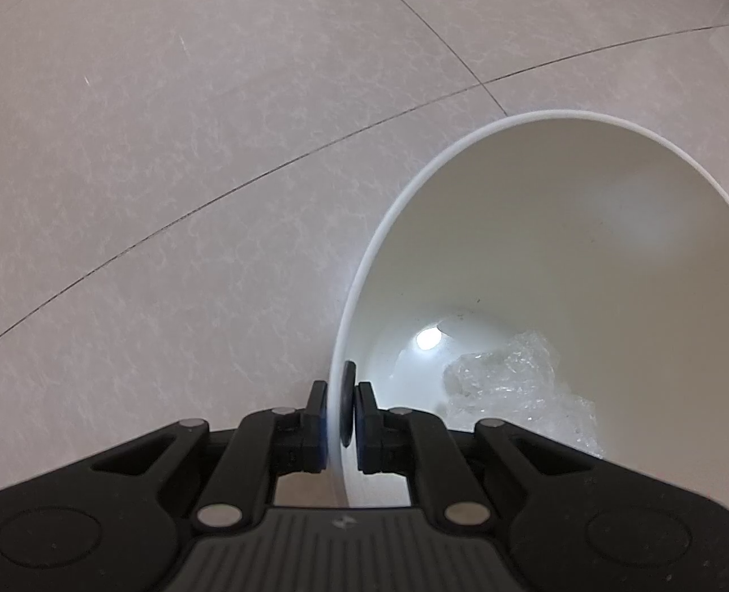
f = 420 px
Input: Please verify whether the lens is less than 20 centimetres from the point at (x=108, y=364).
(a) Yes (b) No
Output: (b) No
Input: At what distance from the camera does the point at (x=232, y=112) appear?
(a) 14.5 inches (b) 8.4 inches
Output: (a) 14.5 inches
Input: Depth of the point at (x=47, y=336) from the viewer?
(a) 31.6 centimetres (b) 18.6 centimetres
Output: (a) 31.6 centimetres
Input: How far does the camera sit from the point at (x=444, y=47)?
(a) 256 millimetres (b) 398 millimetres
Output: (b) 398 millimetres
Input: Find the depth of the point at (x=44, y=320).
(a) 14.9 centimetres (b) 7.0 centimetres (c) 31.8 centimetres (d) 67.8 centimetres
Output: (c) 31.8 centimetres
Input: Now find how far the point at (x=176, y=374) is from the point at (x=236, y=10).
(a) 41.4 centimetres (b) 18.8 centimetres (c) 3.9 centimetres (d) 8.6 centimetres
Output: (a) 41.4 centimetres
